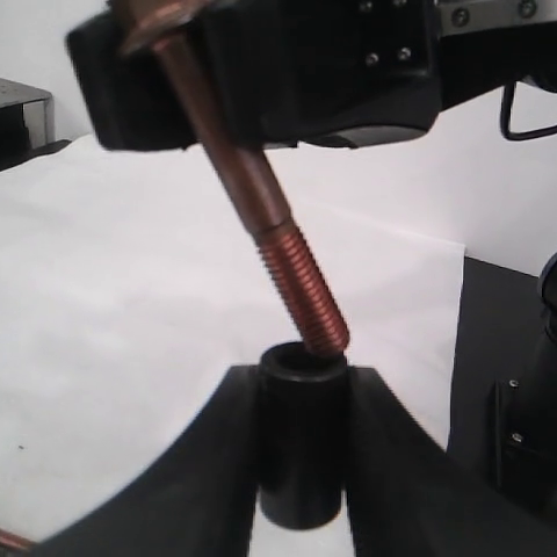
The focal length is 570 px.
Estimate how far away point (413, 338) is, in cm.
55.5
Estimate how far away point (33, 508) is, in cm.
35.0
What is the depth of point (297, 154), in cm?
75.4
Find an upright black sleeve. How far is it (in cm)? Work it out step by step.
Location: (302, 441)
Endpoints: (300, 529), (304, 346)
Apparent size = √((304 - 300)² + (529 - 346)²) = 183 px
True size ≈ 3.5 cm
Depth = focal length · true size / apparent size = 570 · 3.5 / 183 = 10.9 cm
